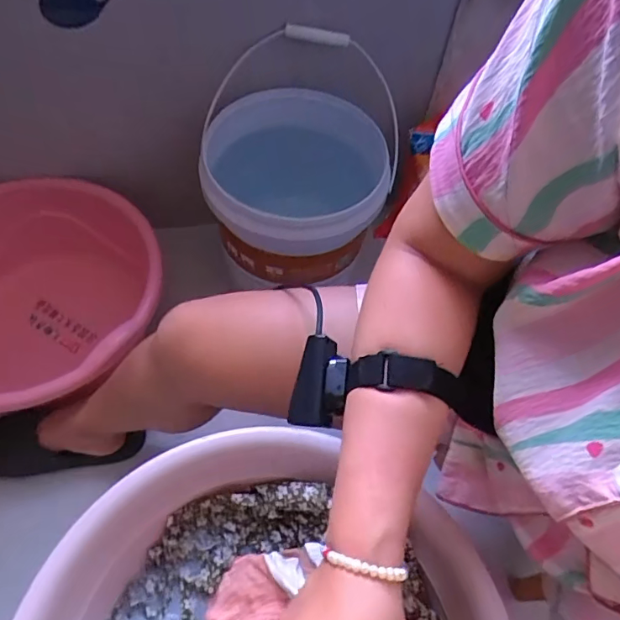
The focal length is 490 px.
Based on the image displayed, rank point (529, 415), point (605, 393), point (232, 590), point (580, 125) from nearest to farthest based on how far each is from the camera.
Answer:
point (580, 125), point (605, 393), point (529, 415), point (232, 590)

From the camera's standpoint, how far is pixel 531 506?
40.5cm

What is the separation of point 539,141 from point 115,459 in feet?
2.742

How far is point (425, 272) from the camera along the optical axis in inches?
13.86

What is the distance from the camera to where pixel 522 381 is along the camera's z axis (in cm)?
33.3

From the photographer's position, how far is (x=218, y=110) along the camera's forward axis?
82.4cm

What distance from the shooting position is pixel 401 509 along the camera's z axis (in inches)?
11.69

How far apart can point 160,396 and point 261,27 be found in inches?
21.93

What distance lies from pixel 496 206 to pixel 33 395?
0.727m

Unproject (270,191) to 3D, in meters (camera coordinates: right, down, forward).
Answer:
(-0.078, -0.239, 0.983)

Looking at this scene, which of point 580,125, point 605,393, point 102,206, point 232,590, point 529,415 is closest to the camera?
point 580,125

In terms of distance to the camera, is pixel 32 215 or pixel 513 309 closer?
pixel 513 309

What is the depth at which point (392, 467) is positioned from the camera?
0.306m

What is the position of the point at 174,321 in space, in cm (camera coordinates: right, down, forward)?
(-14.5, 1.2, 52.4)

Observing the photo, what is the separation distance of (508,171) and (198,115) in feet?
2.887

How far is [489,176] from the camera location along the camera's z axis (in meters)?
0.286

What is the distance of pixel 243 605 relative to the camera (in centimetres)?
45.5

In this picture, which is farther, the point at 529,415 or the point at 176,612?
the point at 176,612

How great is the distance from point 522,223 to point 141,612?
47.9 centimetres

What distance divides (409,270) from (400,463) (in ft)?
0.441

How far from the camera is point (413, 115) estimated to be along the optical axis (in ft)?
3.291

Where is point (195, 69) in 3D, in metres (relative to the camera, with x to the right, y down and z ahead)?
(-0.189, -0.398, 0.808)

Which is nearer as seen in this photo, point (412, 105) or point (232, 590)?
point (232, 590)
